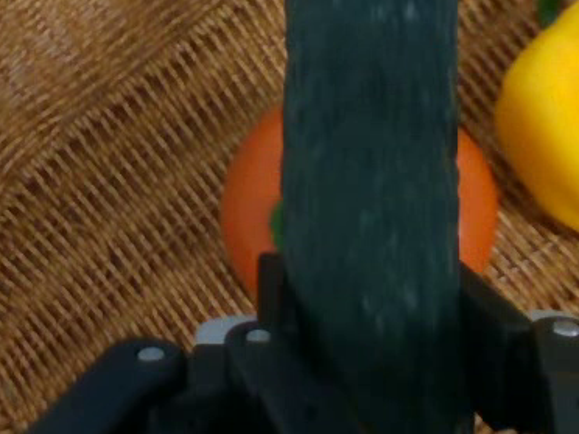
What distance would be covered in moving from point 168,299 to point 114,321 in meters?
0.022

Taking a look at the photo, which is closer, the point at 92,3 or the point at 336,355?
the point at 336,355

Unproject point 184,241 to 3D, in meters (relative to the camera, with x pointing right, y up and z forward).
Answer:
(-0.039, -0.009, 0.352)

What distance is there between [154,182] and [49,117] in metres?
0.047

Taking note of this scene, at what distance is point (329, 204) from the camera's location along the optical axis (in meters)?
0.163

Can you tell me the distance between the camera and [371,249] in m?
0.161

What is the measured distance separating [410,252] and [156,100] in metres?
0.215

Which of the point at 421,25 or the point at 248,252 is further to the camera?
the point at 248,252

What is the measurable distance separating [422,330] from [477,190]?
0.470 feet

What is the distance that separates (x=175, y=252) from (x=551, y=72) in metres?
0.147

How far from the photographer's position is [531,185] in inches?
12.84

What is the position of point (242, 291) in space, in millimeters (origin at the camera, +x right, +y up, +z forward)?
(-18, -28, 348)

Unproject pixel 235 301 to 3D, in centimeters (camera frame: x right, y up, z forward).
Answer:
(-2.0, -3.1, 34.8)

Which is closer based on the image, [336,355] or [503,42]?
[336,355]

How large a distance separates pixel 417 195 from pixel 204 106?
0.206 m

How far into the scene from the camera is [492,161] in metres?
0.348

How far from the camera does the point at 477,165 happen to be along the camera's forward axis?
0.997 ft

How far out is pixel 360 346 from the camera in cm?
16.2

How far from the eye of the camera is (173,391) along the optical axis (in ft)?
0.463

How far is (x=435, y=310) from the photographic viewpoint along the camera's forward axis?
16.4 cm

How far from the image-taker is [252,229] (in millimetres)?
302
